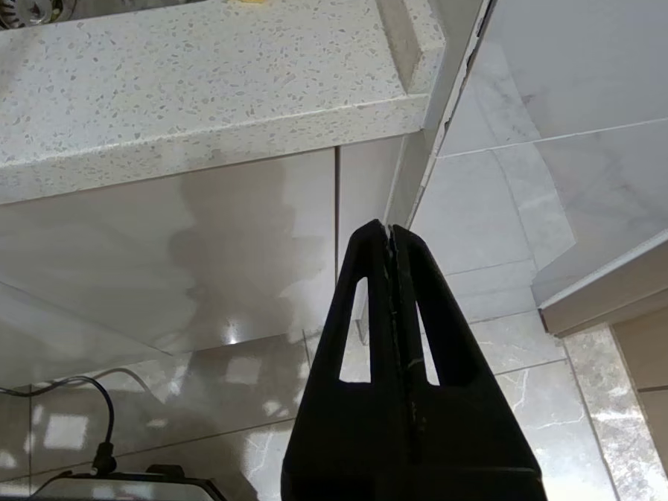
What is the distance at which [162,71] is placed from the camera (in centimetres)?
30.2

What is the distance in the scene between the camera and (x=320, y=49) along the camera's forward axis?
30.7 centimetres

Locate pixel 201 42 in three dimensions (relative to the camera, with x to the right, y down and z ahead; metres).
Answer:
(-0.085, -0.134, 0.310)

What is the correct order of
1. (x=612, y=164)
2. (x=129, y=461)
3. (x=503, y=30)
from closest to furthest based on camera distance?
(x=503, y=30), (x=612, y=164), (x=129, y=461)

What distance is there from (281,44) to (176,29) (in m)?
0.070

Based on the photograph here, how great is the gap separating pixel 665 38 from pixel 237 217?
0.342 meters

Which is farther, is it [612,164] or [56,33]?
[612,164]

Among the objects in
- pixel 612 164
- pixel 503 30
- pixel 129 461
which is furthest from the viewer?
pixel 129 461

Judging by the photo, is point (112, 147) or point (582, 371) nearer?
point (112, 147)

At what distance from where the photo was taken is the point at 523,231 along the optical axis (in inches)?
22.97

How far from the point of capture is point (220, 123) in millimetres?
289

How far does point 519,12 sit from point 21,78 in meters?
0.296

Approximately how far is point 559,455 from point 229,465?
75.6cm

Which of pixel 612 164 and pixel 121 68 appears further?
pixel 612 164

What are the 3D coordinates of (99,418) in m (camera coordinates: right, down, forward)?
(-0.552, 0.396, 1.120)

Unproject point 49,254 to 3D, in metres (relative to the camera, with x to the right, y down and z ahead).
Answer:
(-0.257, 0.004, 0.433)

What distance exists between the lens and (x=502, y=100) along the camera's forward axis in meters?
0.314

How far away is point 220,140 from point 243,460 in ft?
3.186

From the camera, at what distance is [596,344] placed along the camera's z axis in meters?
1.151

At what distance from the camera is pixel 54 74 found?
0.301m

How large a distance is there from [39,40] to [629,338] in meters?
1.189

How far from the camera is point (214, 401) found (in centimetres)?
111.2

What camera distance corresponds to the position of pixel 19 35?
1.022 ft
